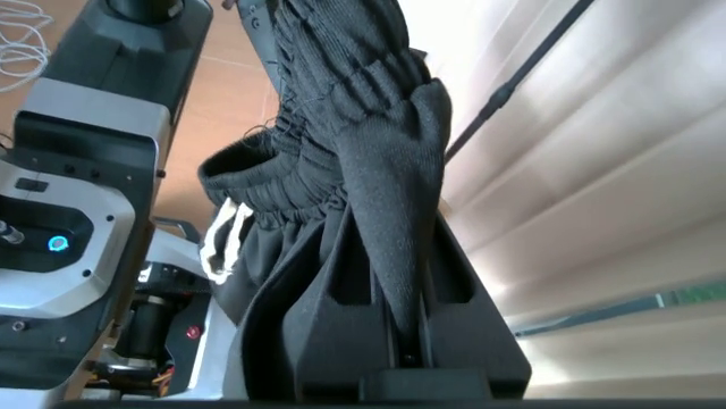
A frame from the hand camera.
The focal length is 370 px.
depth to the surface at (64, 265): 364 mm
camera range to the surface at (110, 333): 412 mm
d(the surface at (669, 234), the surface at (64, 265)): 943 mm
